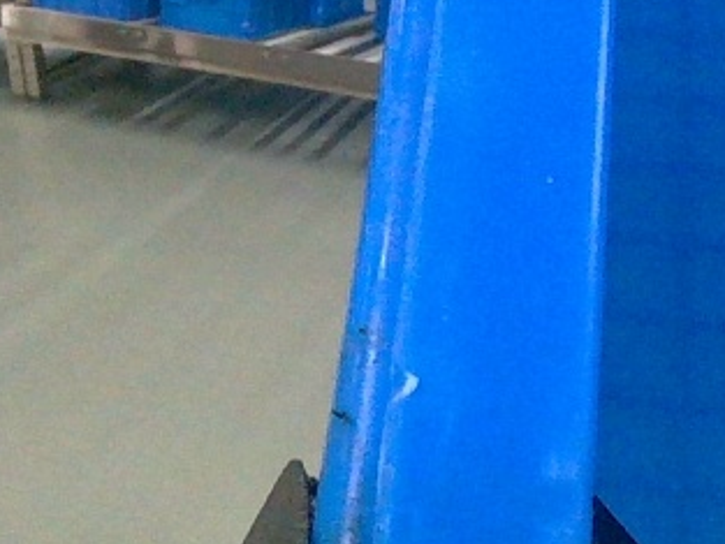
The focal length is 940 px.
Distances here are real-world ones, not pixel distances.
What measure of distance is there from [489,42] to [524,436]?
0.033m

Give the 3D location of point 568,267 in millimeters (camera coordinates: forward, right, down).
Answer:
(73, 16, 0)

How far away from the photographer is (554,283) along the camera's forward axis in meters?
0.072

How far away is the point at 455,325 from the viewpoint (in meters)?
0.072

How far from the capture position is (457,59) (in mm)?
79

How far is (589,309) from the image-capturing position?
0.235 feet

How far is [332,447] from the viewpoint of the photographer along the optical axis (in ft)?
0.283

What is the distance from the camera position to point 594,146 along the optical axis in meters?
0.076

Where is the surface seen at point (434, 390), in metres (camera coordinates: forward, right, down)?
(0.070, 0.005, 0.009)

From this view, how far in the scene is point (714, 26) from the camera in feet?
0.862

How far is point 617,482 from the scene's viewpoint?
0.222 metres

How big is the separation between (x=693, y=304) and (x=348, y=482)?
0.181m

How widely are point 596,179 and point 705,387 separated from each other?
0.173 meters

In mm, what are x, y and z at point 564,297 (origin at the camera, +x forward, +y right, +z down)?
(72, 15, 2)

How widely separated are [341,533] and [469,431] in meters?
0.017

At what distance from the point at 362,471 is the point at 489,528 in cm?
1.3

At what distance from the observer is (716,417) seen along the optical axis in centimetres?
22.8
